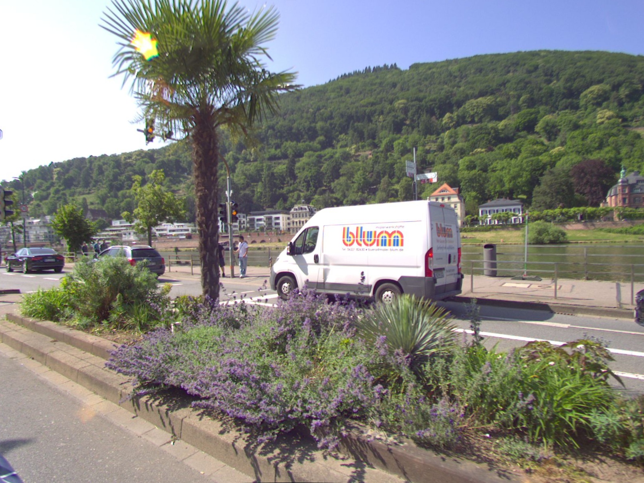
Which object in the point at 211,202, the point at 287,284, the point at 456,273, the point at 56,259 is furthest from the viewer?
the point at 56,259

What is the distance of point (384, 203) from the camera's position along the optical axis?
9.15m

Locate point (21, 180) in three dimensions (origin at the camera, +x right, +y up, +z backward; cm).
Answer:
(-2553, 509, -3245)

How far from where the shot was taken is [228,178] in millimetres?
17113

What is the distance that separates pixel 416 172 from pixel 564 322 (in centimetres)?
889

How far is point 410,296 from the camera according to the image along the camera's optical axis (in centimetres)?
867

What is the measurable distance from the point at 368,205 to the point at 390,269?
1.56 m

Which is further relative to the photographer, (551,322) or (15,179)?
(15,179)

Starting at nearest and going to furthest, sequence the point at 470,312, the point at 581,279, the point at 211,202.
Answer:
the point at 211,202
the point at 470,312
the point at 581,279

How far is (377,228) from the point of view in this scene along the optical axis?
30.1ft

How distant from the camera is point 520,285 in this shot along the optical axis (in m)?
12.3

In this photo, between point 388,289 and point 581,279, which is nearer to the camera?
point 388,289

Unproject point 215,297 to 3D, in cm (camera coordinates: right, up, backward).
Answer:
(-310, -159, -1147)

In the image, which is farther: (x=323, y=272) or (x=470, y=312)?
(x=323, y=272)

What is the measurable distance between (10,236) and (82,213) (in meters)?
13.1

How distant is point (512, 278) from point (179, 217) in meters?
19.4

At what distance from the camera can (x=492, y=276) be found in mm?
14167

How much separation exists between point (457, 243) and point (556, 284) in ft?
14.4

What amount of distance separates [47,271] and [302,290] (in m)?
19.5

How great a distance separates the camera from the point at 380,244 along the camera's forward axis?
29.8 feet

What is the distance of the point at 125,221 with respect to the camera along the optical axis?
24815 mm

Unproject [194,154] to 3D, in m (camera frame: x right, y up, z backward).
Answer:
(-1.58, 1.05, -4.86)

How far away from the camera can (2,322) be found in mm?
6765
